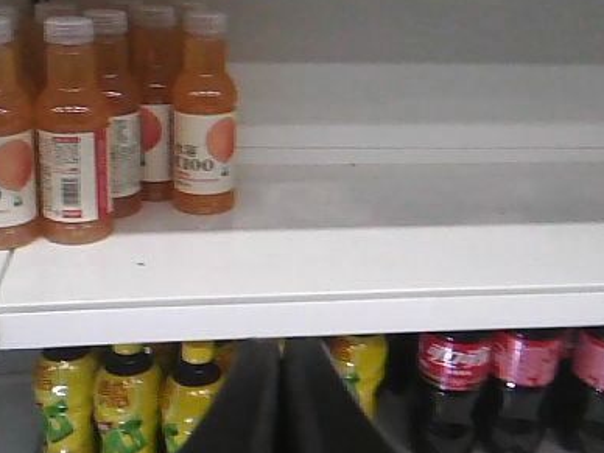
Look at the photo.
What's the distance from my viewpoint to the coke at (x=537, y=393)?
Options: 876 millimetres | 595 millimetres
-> 876 millimetres
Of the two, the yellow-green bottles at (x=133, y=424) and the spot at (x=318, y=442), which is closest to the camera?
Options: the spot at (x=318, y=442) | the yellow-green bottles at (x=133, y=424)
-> the spot at (x=318, y=442)
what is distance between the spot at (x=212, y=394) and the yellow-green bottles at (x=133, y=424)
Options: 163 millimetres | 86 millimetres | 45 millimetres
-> 86 millimetres
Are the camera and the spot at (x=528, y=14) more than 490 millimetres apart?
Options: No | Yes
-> Yes
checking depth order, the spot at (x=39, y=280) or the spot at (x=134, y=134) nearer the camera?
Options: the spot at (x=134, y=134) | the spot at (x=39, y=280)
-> the spot at (x=39, y=280)
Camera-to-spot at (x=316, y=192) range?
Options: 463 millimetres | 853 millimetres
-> 853 millimetres
